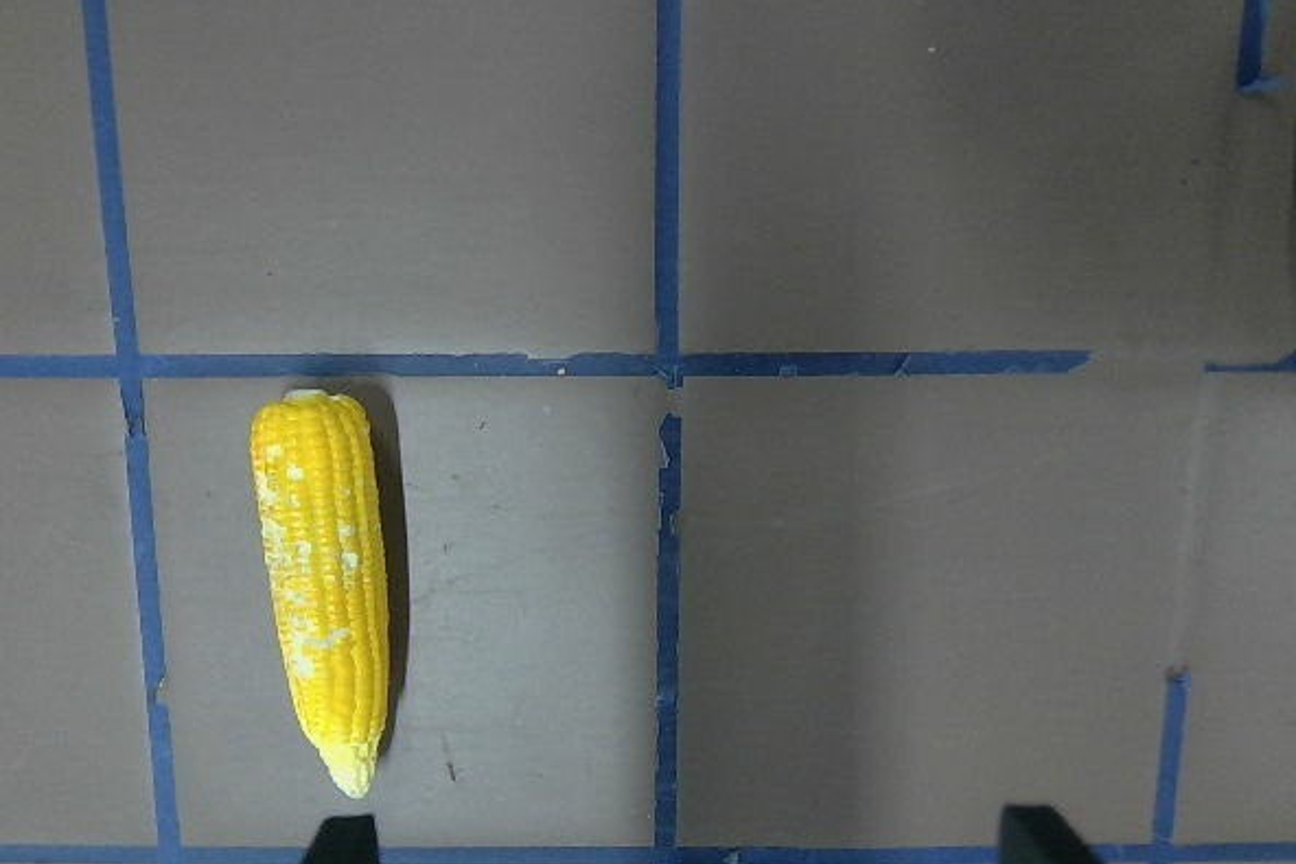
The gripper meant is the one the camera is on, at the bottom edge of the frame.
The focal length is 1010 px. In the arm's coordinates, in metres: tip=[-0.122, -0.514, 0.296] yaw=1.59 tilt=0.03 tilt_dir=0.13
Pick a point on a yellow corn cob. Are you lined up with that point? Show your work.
Yellow corn cob: at (311, 440)
Where the gripper would land: (631, 502)
Error right in the picture ≈ -0.135 m
Error up in the picture ≈ 0.037 m
Picture right, in the arm's axes = (cos(yaw), sin(yaw)) = (cos(1.59), sin(1.59)) = (-0.019, 1.000)
Picture up, in the arm's axes = (-sin(yaw), cos(yaw)) = (-1.000, -0.019)
Move = error right × picture right + error up × picture up = -0.135 × (-0.019, 1.000) + 0.037 × (-1.000, -0.019) = (-0.034, -0.136) m
Goal = tip + move = (-0.122, -0.514) + (-0.034, -0.136) = (-0.156, -0.650) m
Length of the move = √((-0.034)² + (-0.136)²) = 0.140 m
Lined up (within 0.02 m)? 0.140 ≥ 0.02, so no
